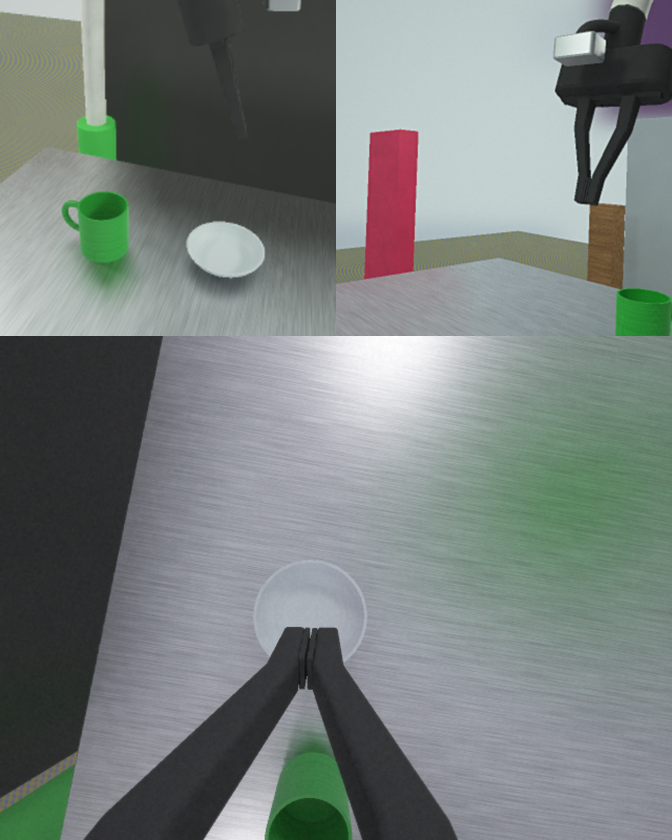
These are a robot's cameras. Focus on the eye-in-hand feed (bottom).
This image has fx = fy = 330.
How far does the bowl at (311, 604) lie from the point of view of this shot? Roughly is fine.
14 inches
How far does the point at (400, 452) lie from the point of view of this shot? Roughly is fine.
14 inches
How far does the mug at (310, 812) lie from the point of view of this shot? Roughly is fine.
13 inches
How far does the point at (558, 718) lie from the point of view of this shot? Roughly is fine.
14 inches
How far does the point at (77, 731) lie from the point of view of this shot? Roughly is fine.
31 inches
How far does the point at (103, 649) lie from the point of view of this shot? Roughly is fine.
14 inches
